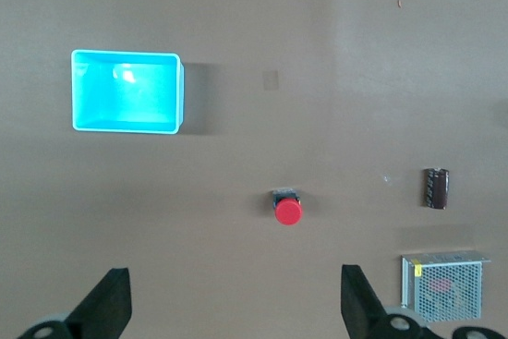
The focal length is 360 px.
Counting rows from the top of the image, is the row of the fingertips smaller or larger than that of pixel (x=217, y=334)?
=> smaller
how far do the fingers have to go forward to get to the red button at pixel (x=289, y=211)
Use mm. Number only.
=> 347
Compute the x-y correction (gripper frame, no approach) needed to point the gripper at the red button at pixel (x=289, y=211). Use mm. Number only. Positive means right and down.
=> [51, 72]
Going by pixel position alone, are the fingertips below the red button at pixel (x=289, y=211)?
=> yes
